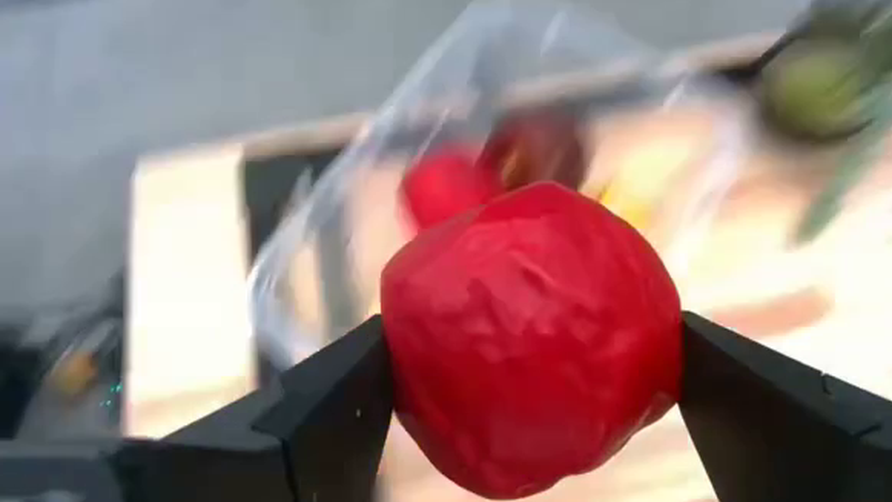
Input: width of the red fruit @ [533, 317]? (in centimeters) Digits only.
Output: 5.8
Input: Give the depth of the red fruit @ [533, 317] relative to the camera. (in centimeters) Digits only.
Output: 8.2
